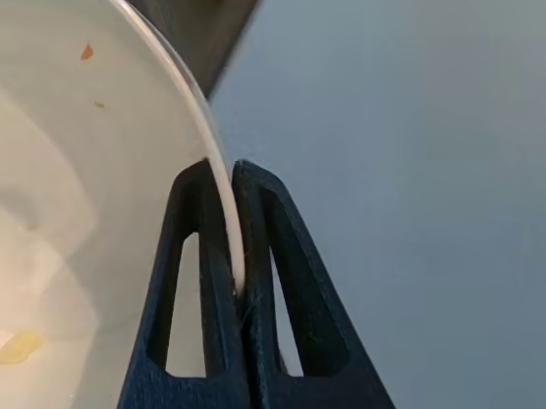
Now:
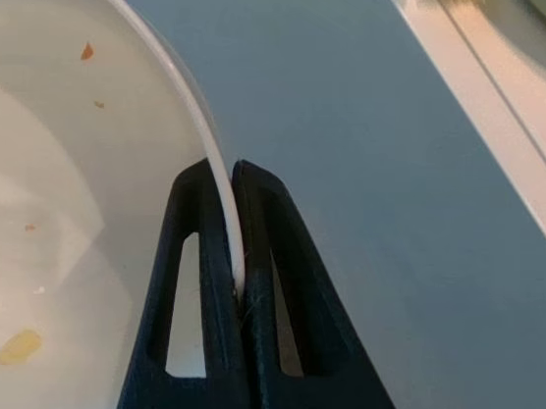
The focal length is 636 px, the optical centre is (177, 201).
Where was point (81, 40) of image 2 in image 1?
moved
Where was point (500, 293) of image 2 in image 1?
out of view
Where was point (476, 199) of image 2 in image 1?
out of view
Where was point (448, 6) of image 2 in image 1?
out of view
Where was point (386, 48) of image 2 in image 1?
out of view
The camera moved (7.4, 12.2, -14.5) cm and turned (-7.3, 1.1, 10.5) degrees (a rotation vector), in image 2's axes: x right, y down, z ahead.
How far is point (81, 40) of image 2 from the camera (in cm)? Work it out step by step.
Match in image 1: it moved, so can't triangulate
Estimated depth ≈ 15.0 cm
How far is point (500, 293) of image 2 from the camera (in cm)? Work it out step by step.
Match in image 1: out of view, so can't triangulate
Estimated depth ≈ 28.0 cm
